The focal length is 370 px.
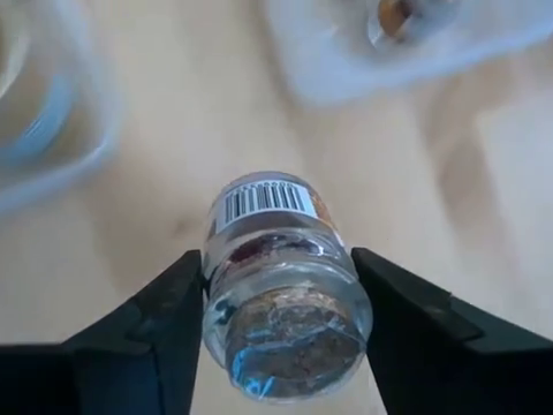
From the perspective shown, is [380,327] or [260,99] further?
[260,99]

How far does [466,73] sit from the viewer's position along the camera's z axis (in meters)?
0.297

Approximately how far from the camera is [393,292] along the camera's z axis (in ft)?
0.267

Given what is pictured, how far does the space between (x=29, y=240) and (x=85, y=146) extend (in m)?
0.066

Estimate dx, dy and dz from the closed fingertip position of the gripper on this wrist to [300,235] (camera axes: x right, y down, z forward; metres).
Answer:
(0.006, -0.012, -0.020)

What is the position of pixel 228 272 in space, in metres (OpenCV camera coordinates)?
(-0.011, 0.015, 0.083)

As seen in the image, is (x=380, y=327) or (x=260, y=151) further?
(x=260, y=151)

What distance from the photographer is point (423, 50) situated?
28.6cm

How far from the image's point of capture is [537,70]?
0.315m

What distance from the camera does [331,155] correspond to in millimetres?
265

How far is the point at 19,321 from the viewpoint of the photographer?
0.677 ft

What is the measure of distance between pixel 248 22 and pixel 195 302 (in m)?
0.226

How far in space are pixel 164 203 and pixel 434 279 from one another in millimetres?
201

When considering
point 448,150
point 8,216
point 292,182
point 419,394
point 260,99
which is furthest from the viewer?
point 448,150

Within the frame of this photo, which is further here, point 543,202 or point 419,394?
point 543,202

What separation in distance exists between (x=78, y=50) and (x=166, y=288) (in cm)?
21.2

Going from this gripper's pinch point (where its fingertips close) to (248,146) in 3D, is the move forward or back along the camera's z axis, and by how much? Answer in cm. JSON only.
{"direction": "forward", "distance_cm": 14.0}

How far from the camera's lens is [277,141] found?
0.255m

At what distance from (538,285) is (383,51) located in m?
0.216

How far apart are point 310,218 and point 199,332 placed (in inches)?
1.57

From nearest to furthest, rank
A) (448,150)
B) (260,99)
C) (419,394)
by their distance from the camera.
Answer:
1. (419,394)
2. (260,99)
3. (448,150)

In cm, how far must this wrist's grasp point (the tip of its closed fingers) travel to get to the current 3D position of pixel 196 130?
15.7

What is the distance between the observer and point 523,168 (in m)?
0.308

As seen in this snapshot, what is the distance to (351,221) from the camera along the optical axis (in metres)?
0.267

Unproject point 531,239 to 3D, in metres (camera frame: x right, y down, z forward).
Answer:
(0.196, 0.025, 0.308)

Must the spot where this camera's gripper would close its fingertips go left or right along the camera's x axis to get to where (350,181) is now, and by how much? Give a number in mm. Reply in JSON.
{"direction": "right", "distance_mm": 52}

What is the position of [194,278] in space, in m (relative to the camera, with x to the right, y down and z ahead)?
(-0.019, 0.016, 0.083)
